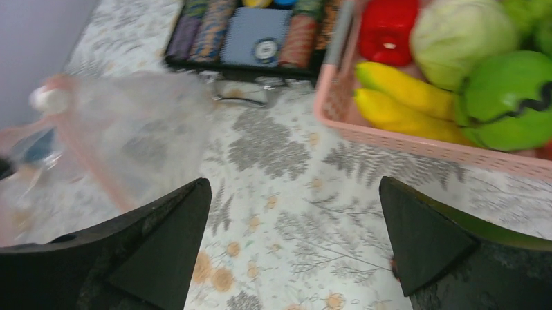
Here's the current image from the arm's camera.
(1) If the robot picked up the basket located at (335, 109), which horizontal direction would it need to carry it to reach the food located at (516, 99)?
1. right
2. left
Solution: 1
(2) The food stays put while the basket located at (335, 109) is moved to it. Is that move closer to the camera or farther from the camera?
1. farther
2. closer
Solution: 2
